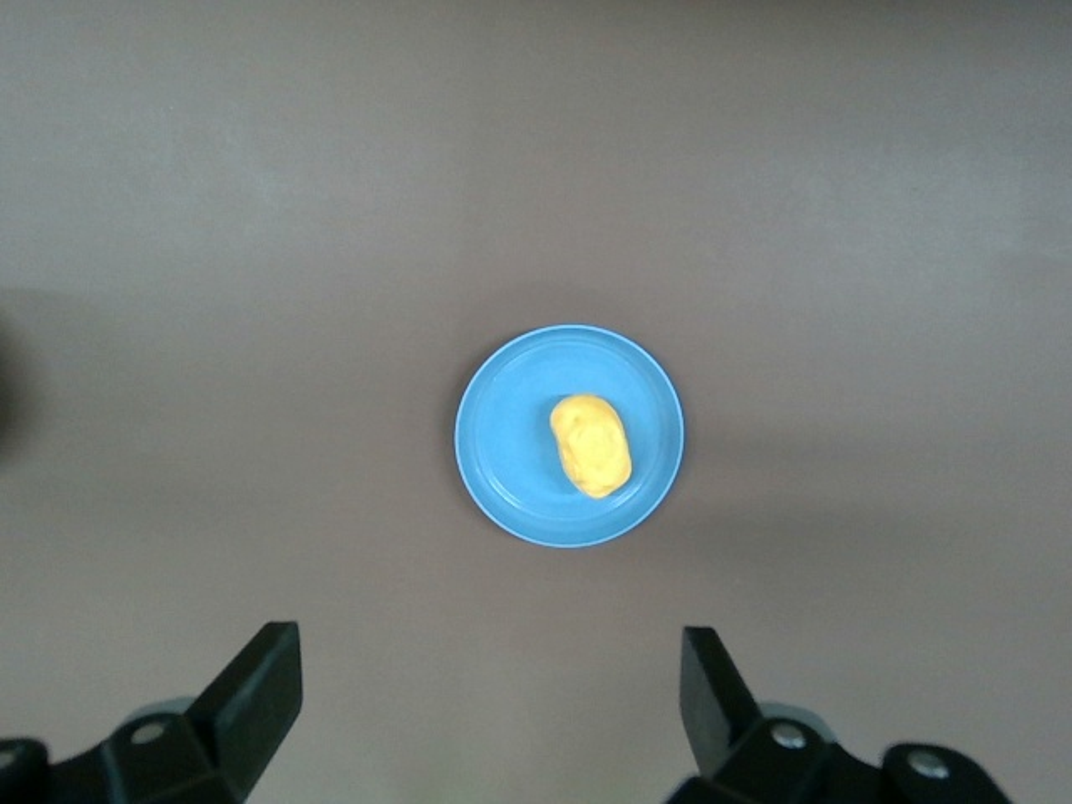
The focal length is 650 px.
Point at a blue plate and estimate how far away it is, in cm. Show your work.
Position in the image: (515, 478)
Edge pixels: (456, 436), (684, 436)
Apparent size = 684 - 456 = 228 px
True size ~ 19.9 cm
Distance from the camera = focal length * true size / apparent size = 650 * 19.9 / 228 = 56.7 cm
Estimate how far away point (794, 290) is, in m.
0.567
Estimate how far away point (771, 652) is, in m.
0.629
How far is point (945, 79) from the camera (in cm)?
53.9
